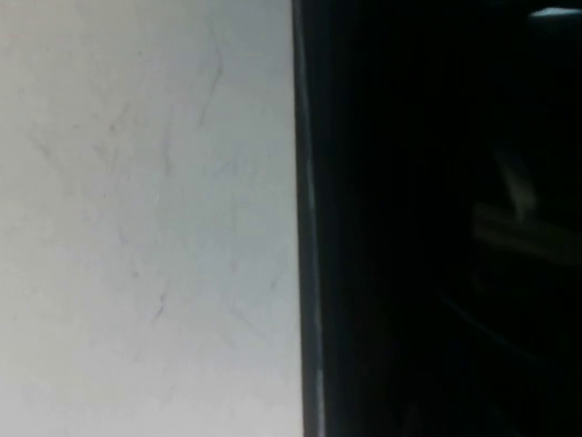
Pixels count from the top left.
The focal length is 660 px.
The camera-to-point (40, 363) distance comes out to 140 millimeters.
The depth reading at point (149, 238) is 135 millimeters.
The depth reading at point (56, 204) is 135 millimeters.
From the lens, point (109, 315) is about 138 millimeters away.
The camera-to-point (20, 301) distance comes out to 138 millimeters.
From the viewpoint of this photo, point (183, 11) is 130 millimeters away.
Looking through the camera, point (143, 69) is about 131 millimeters away.
